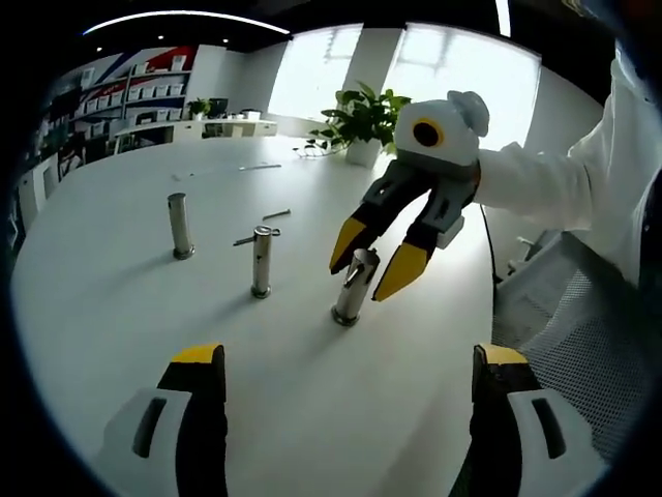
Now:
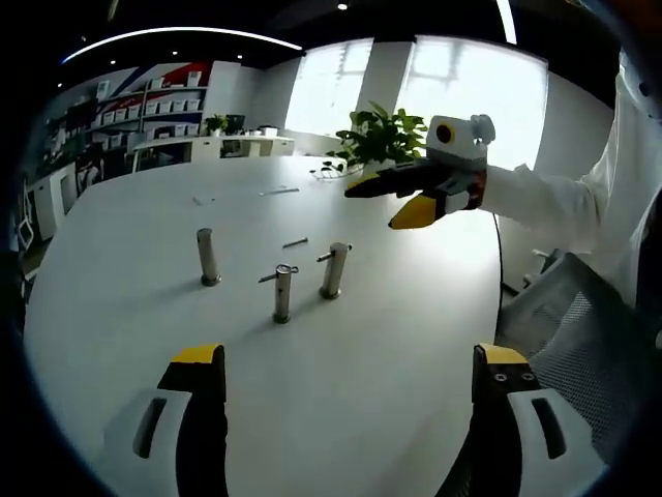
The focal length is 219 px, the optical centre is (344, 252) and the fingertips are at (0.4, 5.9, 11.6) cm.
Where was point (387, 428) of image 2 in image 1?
[386, 422]
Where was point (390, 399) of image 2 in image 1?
[386, 388]
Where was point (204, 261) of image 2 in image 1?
[176, 231]
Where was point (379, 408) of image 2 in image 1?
[375, 399]
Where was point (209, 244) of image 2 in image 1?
[182, 211]
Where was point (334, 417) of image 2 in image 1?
[325, 410]
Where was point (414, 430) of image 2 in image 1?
[415, 425]
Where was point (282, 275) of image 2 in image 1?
[261, 238]
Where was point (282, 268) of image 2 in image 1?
[261, 229]
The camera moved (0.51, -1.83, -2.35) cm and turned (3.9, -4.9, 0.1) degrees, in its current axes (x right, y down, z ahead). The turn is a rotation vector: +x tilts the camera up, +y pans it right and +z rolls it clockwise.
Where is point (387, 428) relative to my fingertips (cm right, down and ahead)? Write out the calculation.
Match in image 1: (386, 422)
Lens distortion: too large to triangulate
Depth by eye ~ 13.0 cm
Right of the camera ~ 3.4 cm
Down from the camera ~ 14.0 cm
Offset = (right, down, depth) - fingertips = (3.4, 14.0, 13.0) - (0.4, 5.9, 11.6) = (3.0, 8.1, 1.4) cm
Would the fingertips close on that exact spot? no
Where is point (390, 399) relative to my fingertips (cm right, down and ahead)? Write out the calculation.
Match in image 1: (386, 388)
Lens distortion: too large to triangulate
Depth by eye ~ 15.5 cm
Right of the camera ~ 4.0 cm
Down from the camera ~ 12.6 cm
Offset = (right, down, depth) - fingertips = (4.0, 12.6, 15.5) - (0.4, 5.9, 11.6) = (3.6, 6.7, 3.9) cm
Would the fingertips close on that exact spot? no
